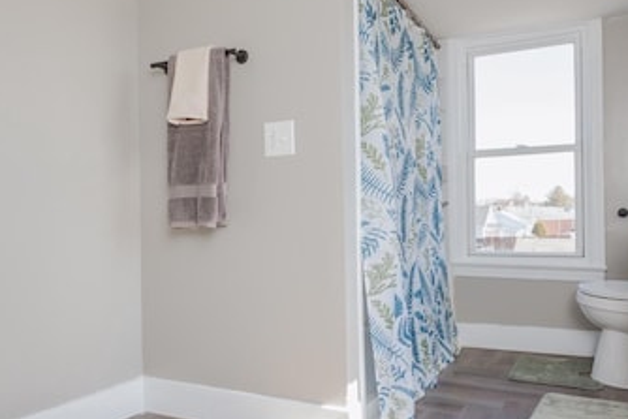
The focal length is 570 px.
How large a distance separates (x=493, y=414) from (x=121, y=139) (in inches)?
78.1

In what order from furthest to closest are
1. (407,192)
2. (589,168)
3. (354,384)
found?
(589,168) > (407,192) > (354,384)

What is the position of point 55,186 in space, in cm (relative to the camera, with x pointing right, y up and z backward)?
(-98, 8, -216)

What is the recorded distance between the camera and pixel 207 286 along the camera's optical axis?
2.37m

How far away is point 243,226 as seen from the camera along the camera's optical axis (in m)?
2.29

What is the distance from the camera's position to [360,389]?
84.3 inches

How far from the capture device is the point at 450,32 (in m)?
3.54

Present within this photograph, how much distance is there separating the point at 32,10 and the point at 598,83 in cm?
292

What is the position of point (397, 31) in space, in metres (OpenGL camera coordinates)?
(0.41, 0.88, -2.83)

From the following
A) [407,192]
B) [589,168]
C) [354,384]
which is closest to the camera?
[354,384]

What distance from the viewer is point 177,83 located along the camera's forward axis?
232 centimetres

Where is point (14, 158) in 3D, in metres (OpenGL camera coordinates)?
(-1.05, 0.18, -2.02)

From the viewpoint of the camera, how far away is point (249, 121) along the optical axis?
2286mm

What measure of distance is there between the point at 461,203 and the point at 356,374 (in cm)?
186

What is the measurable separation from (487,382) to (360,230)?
4.17 ft

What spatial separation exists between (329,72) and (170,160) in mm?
772

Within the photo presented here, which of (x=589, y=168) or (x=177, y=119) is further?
(x=589, y=168)

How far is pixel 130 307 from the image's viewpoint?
249cm

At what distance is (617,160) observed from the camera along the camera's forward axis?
324cm

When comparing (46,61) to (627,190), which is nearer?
(46,61)

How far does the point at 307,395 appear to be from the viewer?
2.16 meters

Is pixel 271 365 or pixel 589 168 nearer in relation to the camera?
pixel 271 365

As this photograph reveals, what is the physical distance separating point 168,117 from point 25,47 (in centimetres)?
55
